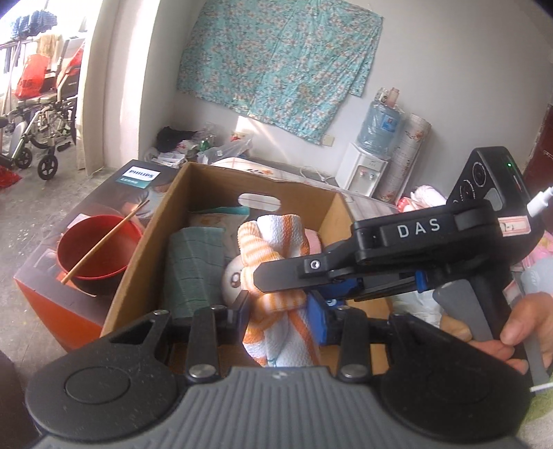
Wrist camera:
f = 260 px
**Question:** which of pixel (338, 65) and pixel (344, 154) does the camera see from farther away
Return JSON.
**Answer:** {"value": "pixel (344, 154)"}

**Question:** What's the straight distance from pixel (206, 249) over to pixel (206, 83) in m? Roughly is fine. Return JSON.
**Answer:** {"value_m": 1.7}

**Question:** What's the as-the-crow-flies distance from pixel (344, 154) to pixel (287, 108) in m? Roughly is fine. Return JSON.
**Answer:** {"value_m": 0.6}

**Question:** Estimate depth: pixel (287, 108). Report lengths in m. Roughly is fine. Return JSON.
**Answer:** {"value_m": 1.7}

